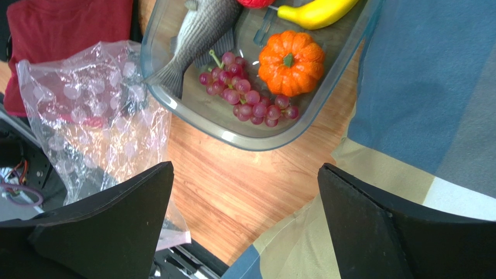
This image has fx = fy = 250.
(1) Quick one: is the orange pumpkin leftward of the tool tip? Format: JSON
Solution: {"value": false}
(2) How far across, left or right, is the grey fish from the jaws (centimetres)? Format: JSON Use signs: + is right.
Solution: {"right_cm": -4.6}
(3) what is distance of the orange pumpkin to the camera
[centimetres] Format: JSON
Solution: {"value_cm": 28.9}
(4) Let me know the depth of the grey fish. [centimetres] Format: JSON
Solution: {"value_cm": 33.8}
